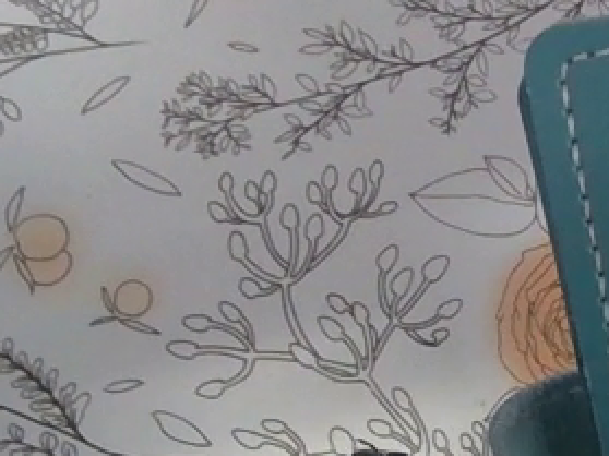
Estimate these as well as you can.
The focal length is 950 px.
Prompt: Length of the straight line joining the spot at pixel (x=51, y=404) and the spot at pixel (x=151, y=334) (m)? Tell me briefly.
Response: I'd say 0.021 m.

Prompt: What's the distance to the spot at pixel (x=341, y=173) from the camera position (m)? Tell me briefly.
Response: 0.192 m from the camera.

Prompt: What's the distance to the spot at pixel (x=321, y=367) from the camera position (m)? Tell me briefly.
Response: About 0.185 m.

Prompt: For this image, determine the depth of the spot at pixel (x=118, y=300). In m, please. Tell me briefly.
Response: I'd estimate 0.188 m.

Prompt: For this image, determine the depth of the spot at pixel (x=221, y=84). In m, please. Tell me briefly.
Response: Somewhere near 0.195 m.

Prompt: what is distance of the spot at pixel (x=51, y=404) to the camera
In m, please. Tell me briefly.
Response: About 0.184 m.

